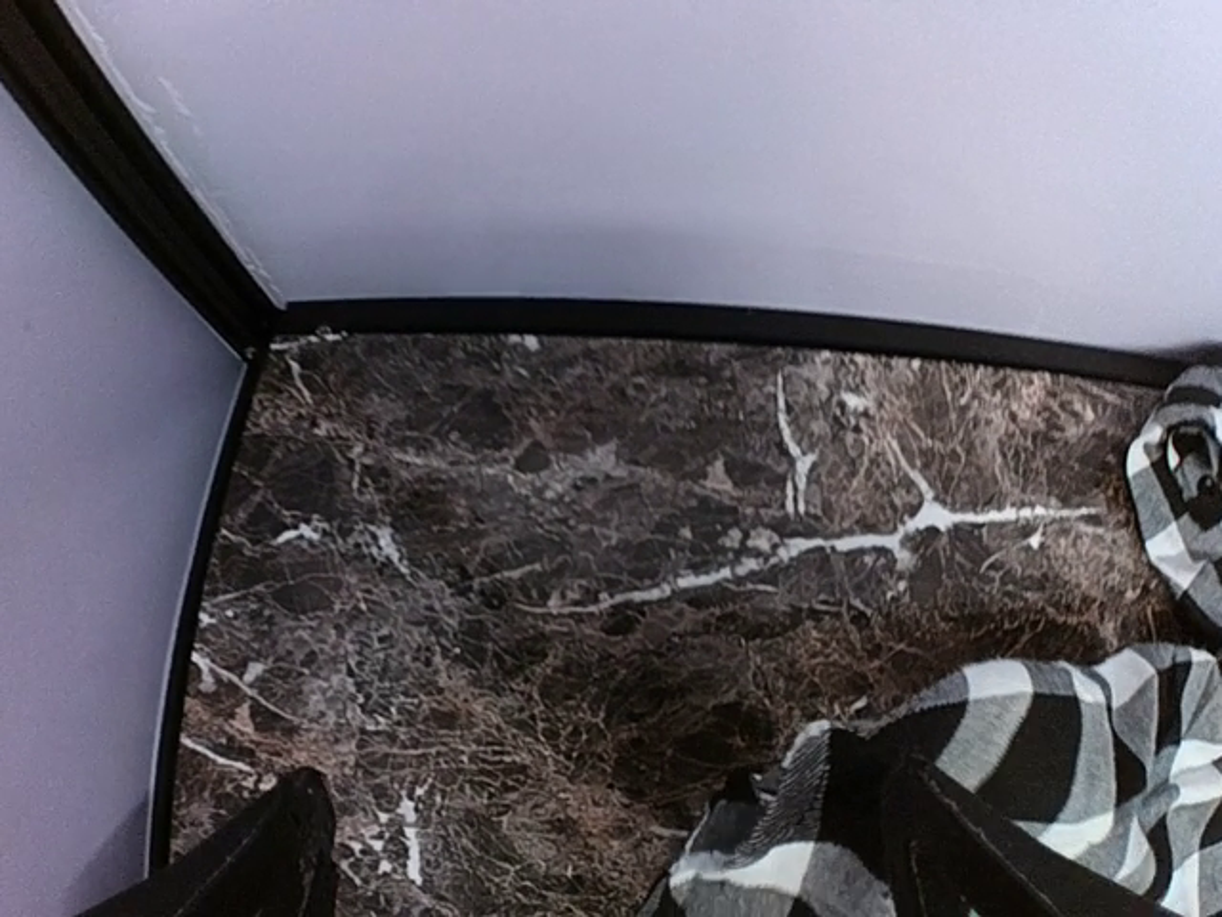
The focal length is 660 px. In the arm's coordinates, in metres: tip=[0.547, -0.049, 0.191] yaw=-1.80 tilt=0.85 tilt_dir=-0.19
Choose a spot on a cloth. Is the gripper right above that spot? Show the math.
Cloth: pixel (1159, 497)
Going straight down, the gripper lands at: (627, 768)
Error right in the image ≈ 0.296 m
Error up in the image ≈ 0.100 m
Image right, in the arm's axes = (cos(yaw), sin(yaw)) = (cos(-1.80), sin(-1.80)) = (-0.227, -0.974)
Image up, in the arm's axes = (-sin(yaw), cos(yaw)) = (0.974, -0.227)
Move = error right × image right + error up × image up = 0.296 × (-0.227, -0.974) + 0.100 × (0.974, -0.227) = (0.030, -0.311) m
Target = tip + move = (0.547, -0.049) + (0.030, -0.311) = (0.577, -0.360) m
Length of the move = √(0.030² + (-0.311)²) = 0.312 m
Lined up (within 0.02 m)? 0.312 ≥ 0.02, so no
